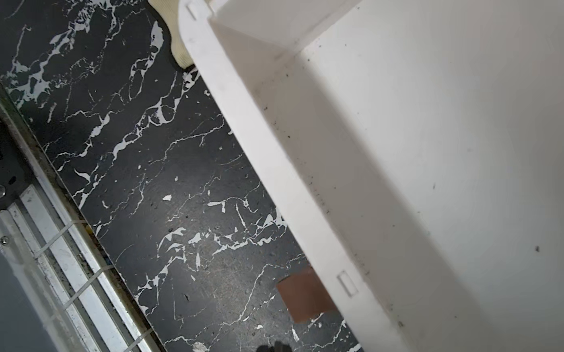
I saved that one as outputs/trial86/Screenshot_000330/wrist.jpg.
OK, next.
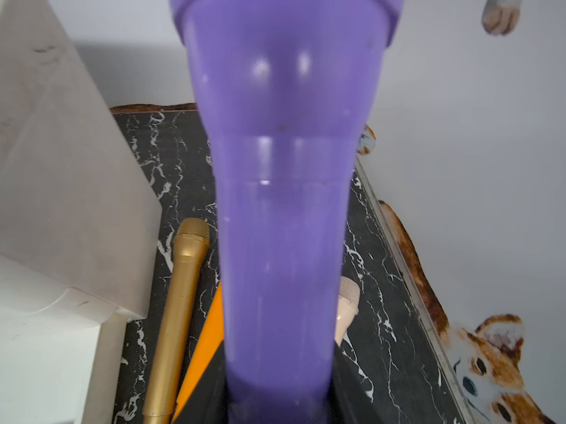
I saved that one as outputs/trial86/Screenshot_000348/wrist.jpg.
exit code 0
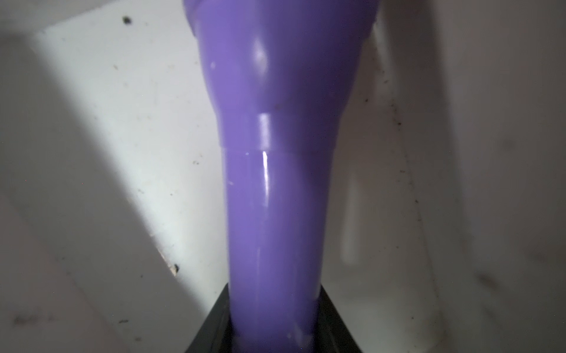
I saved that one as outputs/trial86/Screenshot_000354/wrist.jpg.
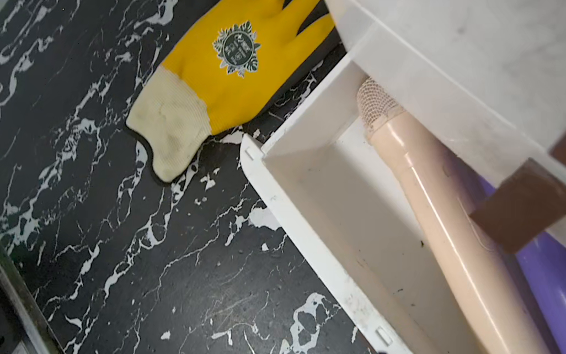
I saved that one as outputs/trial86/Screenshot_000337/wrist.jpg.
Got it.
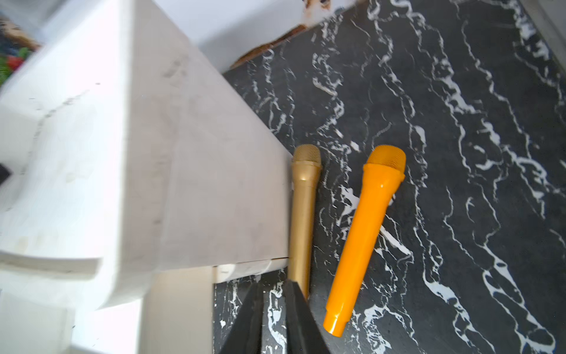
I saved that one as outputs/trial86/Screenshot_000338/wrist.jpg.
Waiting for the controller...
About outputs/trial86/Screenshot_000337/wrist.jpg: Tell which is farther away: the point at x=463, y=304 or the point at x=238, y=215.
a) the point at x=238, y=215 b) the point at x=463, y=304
a
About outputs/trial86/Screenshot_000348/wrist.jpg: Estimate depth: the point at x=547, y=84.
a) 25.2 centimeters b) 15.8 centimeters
a
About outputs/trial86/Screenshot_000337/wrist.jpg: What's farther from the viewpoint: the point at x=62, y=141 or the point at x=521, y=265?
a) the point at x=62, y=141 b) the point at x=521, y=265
a
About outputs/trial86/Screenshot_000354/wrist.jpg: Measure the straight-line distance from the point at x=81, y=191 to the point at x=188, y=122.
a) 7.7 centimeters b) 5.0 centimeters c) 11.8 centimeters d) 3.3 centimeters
b
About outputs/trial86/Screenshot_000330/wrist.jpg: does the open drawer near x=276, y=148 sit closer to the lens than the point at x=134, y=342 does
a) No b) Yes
b
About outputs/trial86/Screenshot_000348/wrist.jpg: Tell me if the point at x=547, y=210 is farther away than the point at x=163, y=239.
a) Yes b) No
b
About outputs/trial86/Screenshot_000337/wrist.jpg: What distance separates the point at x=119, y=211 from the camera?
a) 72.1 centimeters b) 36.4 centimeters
b
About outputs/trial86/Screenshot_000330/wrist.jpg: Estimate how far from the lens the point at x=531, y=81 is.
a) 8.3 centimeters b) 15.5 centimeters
b
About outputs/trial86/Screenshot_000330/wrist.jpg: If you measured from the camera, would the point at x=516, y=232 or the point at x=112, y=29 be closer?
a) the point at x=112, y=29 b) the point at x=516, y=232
b
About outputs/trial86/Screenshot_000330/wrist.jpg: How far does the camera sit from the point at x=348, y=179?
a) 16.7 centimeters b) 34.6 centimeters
a
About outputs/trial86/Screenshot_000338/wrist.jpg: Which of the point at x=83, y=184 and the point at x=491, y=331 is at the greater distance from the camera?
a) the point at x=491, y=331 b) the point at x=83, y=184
a
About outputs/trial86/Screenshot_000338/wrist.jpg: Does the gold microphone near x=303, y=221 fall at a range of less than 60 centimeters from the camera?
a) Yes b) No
a
